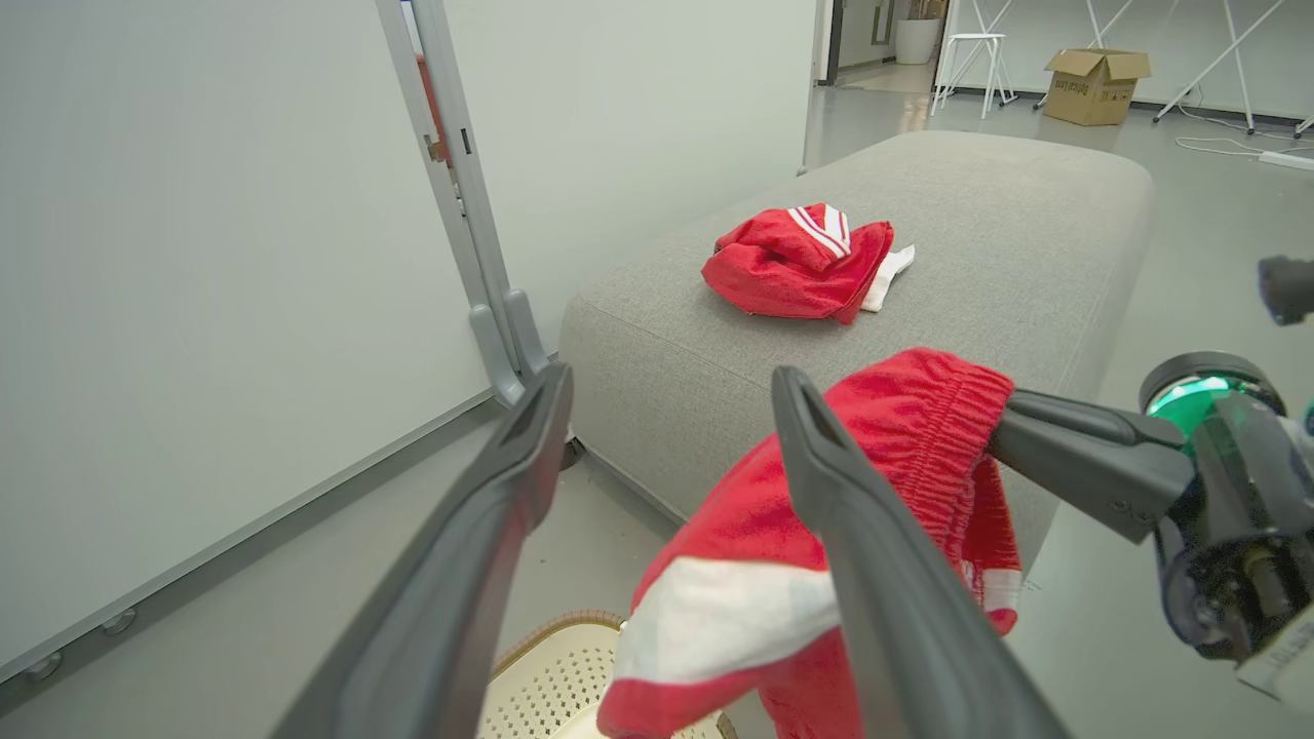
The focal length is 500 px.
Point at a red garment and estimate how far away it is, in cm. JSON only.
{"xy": [791, 268], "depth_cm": 47.1}
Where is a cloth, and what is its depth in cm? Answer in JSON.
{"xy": [732, 632], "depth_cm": 12.5}
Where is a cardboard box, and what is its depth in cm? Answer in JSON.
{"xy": [1096, 73], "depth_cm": 244.6}
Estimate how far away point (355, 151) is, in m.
0.626
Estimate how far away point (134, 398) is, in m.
0.542
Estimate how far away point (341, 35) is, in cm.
57.2
